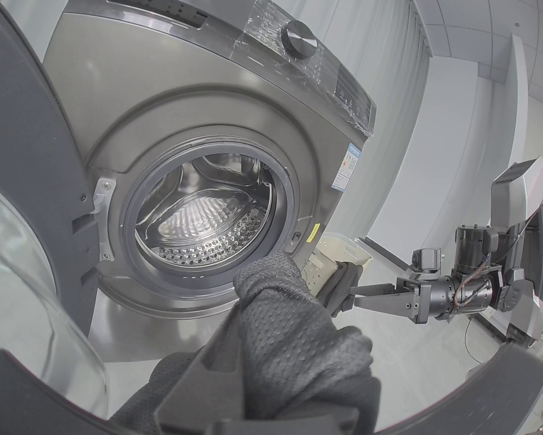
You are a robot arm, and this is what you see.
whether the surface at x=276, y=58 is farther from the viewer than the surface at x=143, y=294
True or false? False.
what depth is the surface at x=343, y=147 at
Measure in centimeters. 38.1
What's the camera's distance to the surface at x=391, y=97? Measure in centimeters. 133.3
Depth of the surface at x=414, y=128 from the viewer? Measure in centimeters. 191.1
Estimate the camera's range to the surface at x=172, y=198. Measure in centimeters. 51.0
